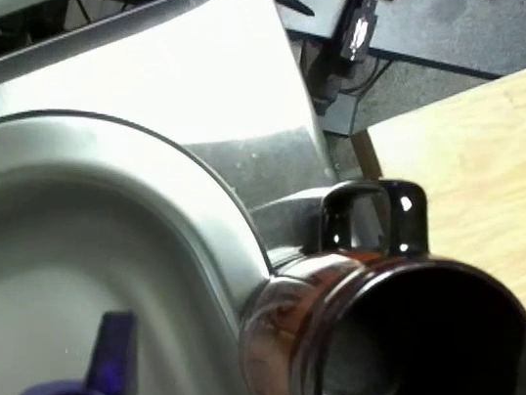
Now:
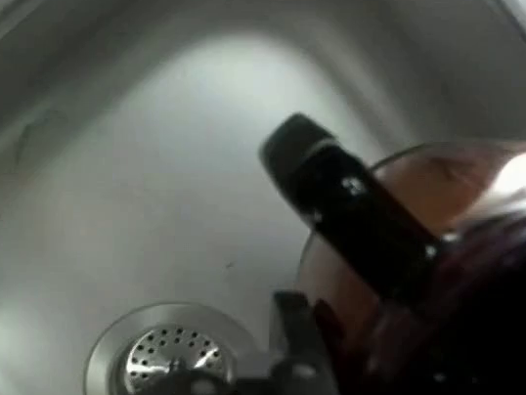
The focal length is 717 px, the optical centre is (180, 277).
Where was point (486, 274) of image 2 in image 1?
moved
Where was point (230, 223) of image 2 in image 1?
out of view
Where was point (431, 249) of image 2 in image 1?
moved
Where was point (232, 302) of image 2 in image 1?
out of view
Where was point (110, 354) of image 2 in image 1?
out of view
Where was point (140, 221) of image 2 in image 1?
out of view
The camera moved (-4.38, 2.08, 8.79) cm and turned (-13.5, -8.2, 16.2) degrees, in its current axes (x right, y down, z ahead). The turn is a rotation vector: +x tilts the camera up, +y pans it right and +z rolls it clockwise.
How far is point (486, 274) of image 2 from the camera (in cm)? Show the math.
Match in image 1: it moved, so can't triangulate
Depth ≈ 12.3 cm
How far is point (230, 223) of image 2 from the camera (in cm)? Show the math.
Match in image 1: out of view, so can't triangulate
Depth ≈ 41.6 cm
